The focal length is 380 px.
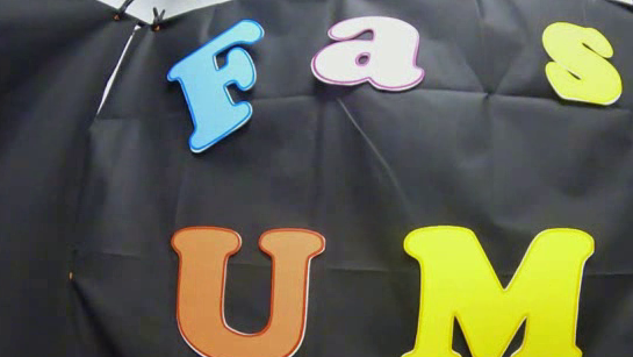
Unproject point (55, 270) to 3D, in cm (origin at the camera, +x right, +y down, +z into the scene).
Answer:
(-55.6, 17.4, 60.8)

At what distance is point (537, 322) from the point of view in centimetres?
47.0

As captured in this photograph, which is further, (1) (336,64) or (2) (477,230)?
(1) (336,64)

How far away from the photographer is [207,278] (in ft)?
1.989

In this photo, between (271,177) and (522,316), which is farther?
(271,177)

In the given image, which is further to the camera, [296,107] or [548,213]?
[296,107]

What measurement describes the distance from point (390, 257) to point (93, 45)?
2.890 ft

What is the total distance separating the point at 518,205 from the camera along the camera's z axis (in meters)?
0.526

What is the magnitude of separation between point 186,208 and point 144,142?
20.3 cm

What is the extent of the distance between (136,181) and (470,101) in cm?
65.3

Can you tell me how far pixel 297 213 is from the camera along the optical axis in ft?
2.012

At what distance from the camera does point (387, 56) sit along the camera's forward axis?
25.89 inches

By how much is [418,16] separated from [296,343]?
29.39 inches

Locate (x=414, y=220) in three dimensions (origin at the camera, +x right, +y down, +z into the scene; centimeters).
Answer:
(15.2, 7.2, 55.6)

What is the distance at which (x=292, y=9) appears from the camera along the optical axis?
2.443 ft

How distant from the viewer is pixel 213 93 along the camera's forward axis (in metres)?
0.717

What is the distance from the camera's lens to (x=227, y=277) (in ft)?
1.975

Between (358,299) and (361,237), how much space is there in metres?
0.112

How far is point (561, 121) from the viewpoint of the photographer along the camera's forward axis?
0.546 meters

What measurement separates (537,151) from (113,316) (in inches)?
34.29

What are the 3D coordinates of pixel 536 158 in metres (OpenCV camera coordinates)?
(0.361, -0.055, 0.540)
